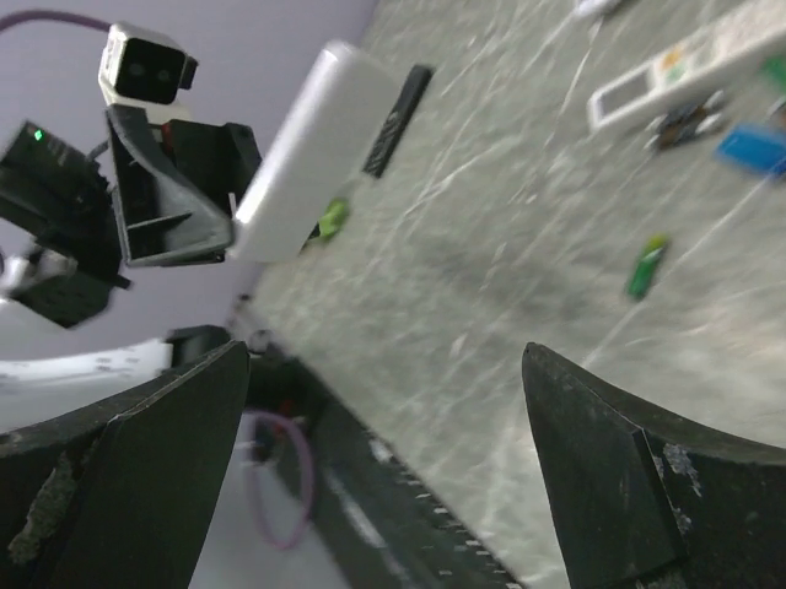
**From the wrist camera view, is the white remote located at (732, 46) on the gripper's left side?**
No.

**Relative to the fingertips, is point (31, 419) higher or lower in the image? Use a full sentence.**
Point (31, 419) is lower in the image.

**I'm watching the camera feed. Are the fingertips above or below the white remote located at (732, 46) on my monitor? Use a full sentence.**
In the image, the fingertips are below the white remote located at (732, 46).

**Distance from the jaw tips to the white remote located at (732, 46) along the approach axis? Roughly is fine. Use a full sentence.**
Measured along the approach axis, the fingertips are short of the white remote located at (732, 46) by 22 centimeters.

